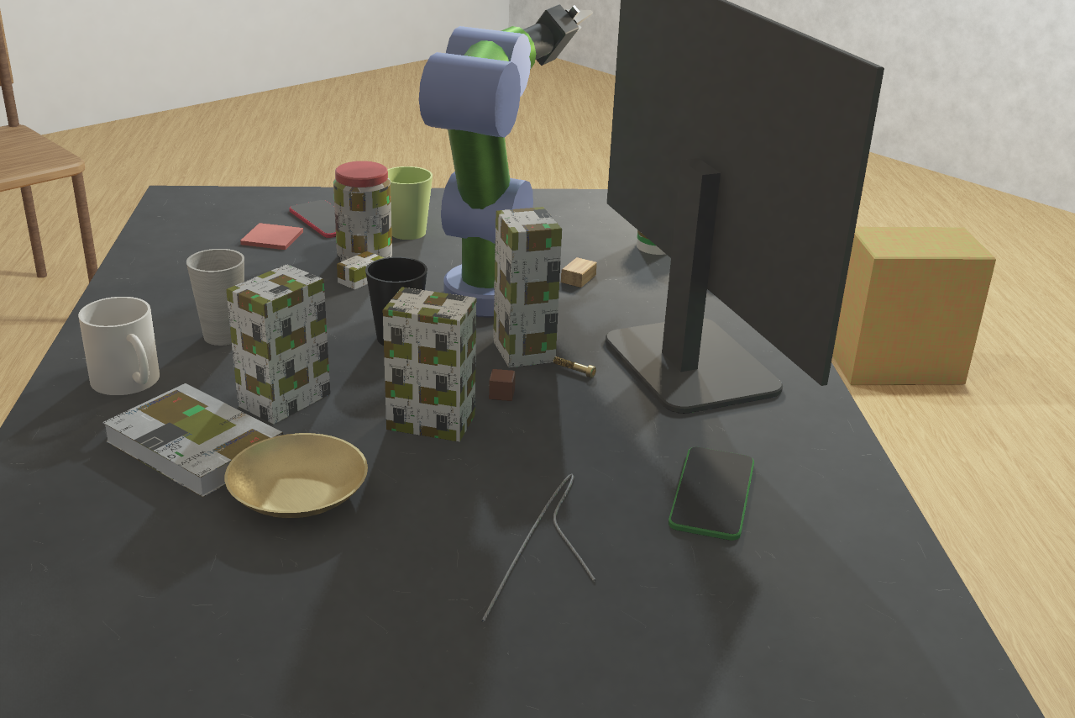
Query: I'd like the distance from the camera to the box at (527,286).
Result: The range from the camera to the box at (527,286) is 1.48 m.
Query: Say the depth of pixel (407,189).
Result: The camera is separated from pixel (407,189) by 1.84 m.
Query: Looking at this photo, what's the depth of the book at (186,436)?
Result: The camera is separated from the book at (186,436) by 1.31 m.
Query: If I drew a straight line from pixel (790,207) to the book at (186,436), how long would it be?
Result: The straight-line distance between pixel (790,207) and the book at (186,436) is 0.72 m.
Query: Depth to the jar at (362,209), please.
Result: In camera coordinates, the jar at (362,209) has a depth of 1.74 m.
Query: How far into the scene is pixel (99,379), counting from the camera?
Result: Pixel (99,379) is at a depth of 1.43 m.
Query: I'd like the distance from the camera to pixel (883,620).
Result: The depth of pixel (883,620) is 1.12 m.
